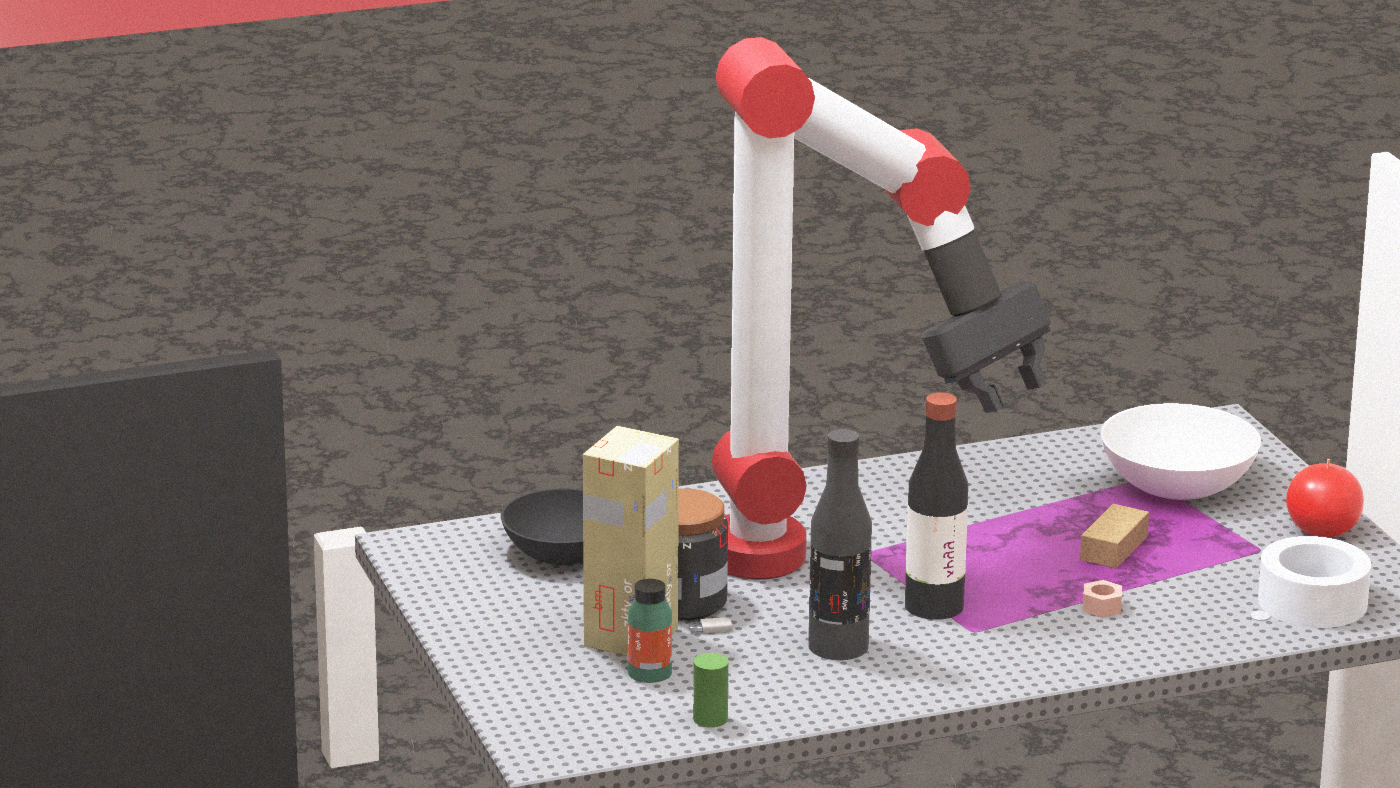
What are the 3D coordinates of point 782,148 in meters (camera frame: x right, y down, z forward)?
(0.081, -0.242, 3.906)

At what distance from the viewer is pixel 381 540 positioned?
4.153 m

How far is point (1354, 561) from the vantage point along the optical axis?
4.017 metres

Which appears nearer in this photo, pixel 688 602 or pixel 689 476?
pixel 688 602

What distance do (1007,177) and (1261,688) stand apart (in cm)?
206.1

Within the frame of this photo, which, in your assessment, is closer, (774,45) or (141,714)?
(774,45)

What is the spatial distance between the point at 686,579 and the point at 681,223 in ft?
11.446

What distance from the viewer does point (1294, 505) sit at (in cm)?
415.2

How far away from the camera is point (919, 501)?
3952mm

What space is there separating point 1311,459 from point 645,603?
2.854m

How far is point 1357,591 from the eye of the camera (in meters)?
3.988

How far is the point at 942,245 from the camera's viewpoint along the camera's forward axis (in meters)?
4.084

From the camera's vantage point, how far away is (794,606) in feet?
13.200

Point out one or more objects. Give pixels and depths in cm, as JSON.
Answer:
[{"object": "cylinder", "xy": [710, 690], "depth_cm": 377.7}, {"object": "bowl", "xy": [1180, 449], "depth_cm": 433.5}]

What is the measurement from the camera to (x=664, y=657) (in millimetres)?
3868

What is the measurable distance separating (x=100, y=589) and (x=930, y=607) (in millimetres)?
1601

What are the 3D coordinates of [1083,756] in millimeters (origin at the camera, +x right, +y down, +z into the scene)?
(541, 512, 5596)

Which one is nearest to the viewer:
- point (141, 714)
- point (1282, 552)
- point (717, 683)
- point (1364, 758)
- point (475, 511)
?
point (717, 683)
